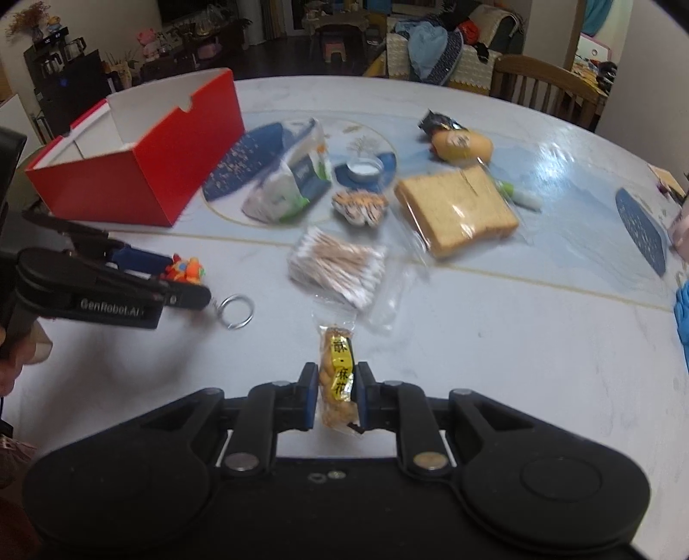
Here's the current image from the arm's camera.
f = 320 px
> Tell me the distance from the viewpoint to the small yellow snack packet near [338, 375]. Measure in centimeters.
13.4 cm
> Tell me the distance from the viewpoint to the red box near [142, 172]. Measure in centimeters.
24.8 cm
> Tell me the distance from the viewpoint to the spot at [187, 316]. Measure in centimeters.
25.2 cm
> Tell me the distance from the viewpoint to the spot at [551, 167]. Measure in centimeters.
36.8 cm
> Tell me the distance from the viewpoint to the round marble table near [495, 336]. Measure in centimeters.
23.3 cm
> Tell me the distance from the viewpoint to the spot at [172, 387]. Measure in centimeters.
21.7 cm
